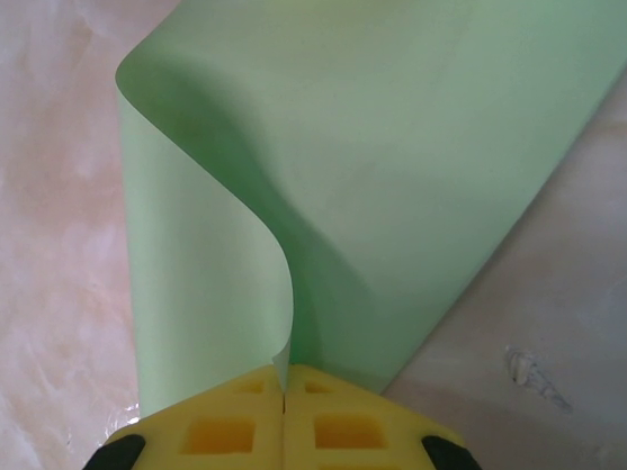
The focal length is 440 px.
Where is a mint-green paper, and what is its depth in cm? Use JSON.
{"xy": [390, 115], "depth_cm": 8.6}
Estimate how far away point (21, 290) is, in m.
0.14
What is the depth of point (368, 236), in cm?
8.8
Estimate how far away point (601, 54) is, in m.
0.07
